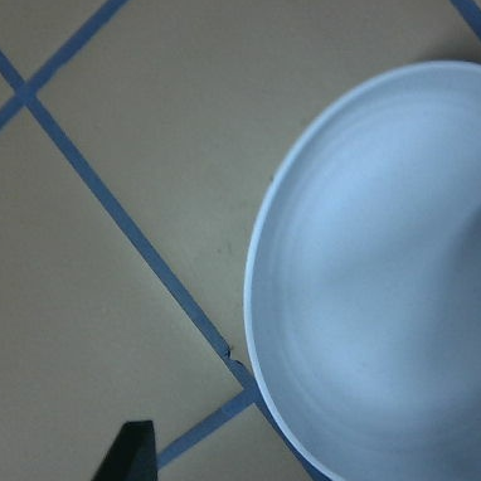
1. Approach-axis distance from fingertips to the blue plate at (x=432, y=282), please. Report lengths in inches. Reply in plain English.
Along the tool axis, the blue plate at (x=432, y=282) sits beyond the tool tip by 6.3 inches.
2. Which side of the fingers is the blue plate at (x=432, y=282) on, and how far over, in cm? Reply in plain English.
Laterally, the blue plate at (x=432, y=282) lies away from the gripper tips by 6.6 centimeters right.
